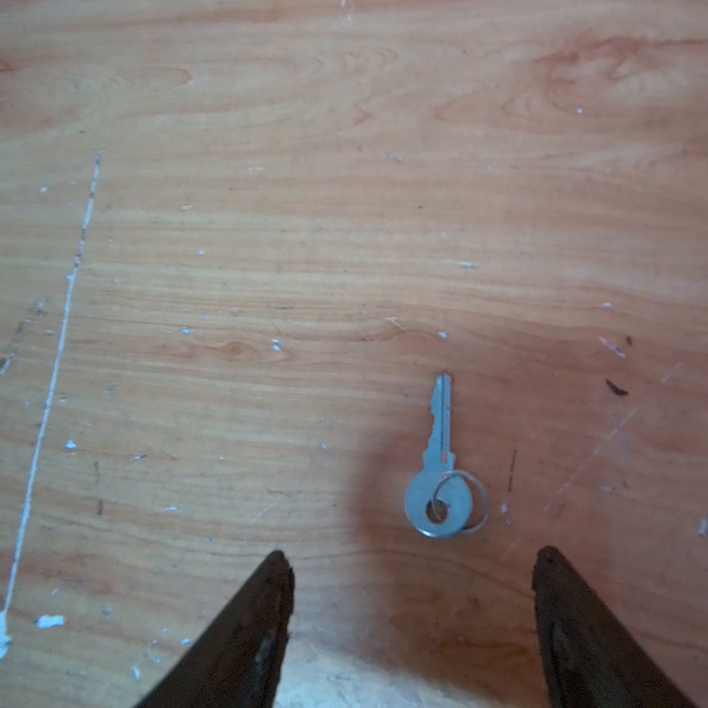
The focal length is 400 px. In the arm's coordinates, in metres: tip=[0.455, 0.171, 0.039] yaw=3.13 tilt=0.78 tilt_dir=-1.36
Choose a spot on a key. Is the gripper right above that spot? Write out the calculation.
Key: at (440, 477)
Where the gripper would land: (424, 549)
Offset right in the image ≈ 0.005 m
Offset up in the image ≈ 0.019 m
Image right, in the arm's axes = (cos(yaw), sin(yaw)) = (cos(3.13), sin(3.13)) = (-1.000, 0.012)
Image up, in the arm's axes = (-sin(yaw), cos(yaw)) = (-0.012, -1.000)
Move = offset right · image right + offset up · image up = 0.005 · (-1.000, 0.012) + 0.019 · (-0.012, -1.000) = (-0.005, -0.019) m
Goal = tip + move = (0.455, 0.171) + (-0.005, -0.019) = (0.450, 0.152) m
Length of the move = √((-0.005)² + (-0.019)²) = 0.01965 m
Lined up (within 0.02 m)? 0.01965 < 0.02, so yes
